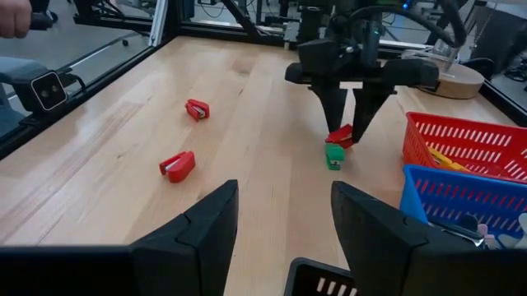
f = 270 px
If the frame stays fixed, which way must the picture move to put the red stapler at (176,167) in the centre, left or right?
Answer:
right
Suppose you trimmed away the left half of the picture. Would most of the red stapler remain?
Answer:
no
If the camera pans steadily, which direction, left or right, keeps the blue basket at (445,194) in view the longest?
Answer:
right
